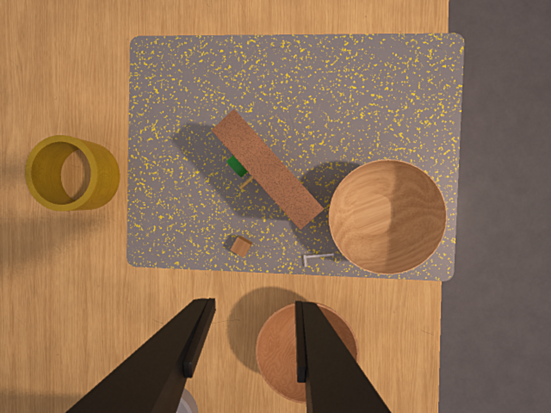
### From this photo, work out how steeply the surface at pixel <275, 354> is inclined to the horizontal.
about 57°

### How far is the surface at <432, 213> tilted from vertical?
about 21°

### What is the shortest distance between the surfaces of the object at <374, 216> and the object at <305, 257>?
about 3.0 centimeters

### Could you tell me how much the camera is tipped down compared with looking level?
about 86°

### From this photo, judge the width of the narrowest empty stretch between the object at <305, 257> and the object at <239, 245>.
about 6.7 centimeters

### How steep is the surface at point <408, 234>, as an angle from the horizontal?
about 48°

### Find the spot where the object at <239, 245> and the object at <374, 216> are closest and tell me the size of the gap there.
about 10.2 centimeters

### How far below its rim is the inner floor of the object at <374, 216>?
about 5.9 centimeters

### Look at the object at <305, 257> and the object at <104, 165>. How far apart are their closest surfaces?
about 26.2 centimeters

